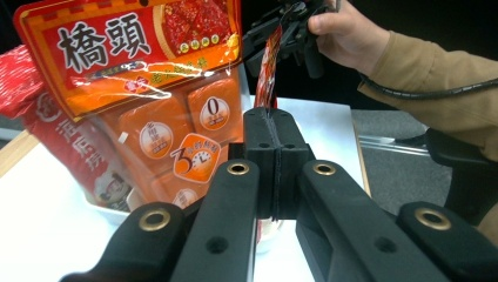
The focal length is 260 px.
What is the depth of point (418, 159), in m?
1.267
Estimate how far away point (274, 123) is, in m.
0.115
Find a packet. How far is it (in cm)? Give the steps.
Position in the image: (138, 59)
Edge pixels: (59, 103), (241, 103)
Span in the image = 241 - 59 = 182 px
Physical span ~ 16.8 cm
Distance = focal length * physical span / span in the image = 260 * 16.8 / 182 = 24.0 cm
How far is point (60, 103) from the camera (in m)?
0.195
